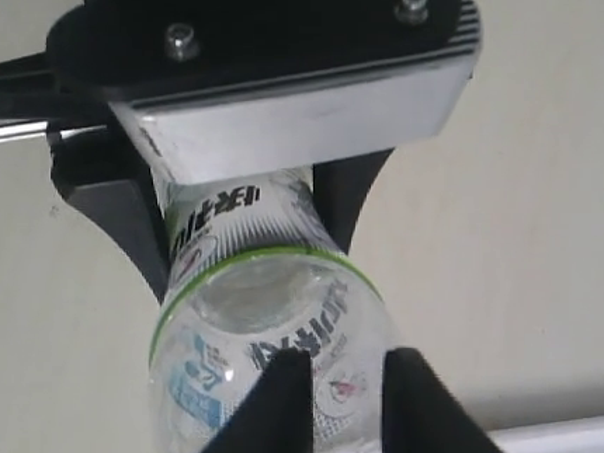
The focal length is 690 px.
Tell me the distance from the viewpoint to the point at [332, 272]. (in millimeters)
168 mm
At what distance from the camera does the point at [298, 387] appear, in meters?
0.102 m
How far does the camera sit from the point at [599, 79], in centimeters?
35.7 cm
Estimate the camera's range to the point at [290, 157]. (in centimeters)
14.8 cm
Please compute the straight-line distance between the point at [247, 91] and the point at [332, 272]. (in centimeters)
5.5 cm
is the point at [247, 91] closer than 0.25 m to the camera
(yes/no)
Yes
